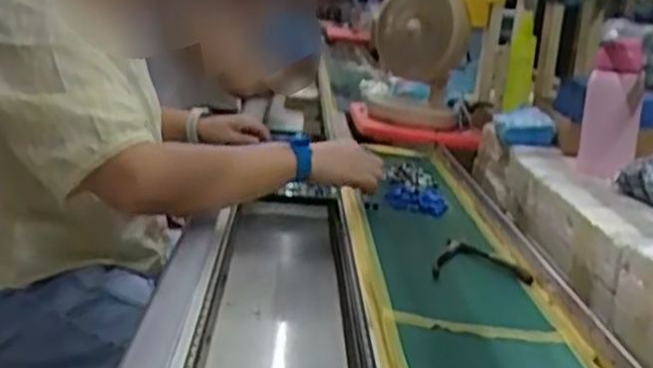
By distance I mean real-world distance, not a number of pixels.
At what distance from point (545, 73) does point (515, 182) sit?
660 millimetres

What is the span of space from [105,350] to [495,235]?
0.556m

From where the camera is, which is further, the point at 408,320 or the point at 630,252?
the point at 630,252

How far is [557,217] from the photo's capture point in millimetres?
1104

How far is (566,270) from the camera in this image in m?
1.046

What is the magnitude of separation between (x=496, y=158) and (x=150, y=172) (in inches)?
29.47

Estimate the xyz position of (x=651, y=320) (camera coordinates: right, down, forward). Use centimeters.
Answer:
(32.6, 13.7, 79.0)

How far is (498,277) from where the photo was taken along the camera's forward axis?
896 mm

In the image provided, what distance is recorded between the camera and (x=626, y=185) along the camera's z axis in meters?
1.090

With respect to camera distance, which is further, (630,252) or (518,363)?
(630,252)

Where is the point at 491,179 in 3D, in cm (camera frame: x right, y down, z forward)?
(30.3, -0.9, 144.2)

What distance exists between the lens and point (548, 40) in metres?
1.872

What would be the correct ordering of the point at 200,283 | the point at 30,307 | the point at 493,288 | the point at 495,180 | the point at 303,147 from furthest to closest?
1. the point at 495,180
2. the point at 30,307
3. the point at 303,147
4. the point at 493,288
5. the point at 200,283

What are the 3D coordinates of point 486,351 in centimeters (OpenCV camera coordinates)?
(14.1, 14.7, 69.1)

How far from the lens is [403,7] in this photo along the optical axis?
165.6cm

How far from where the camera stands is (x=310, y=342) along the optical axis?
4.068 feet

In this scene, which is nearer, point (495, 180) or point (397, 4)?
point (495, 180)

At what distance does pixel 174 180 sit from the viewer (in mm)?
941

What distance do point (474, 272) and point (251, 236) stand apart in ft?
2.025

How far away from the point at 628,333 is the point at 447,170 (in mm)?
595

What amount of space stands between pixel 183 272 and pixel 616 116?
738 mm

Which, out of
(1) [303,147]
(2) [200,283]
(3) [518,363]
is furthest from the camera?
(1) [303,147]

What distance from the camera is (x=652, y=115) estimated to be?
1359 millimetres
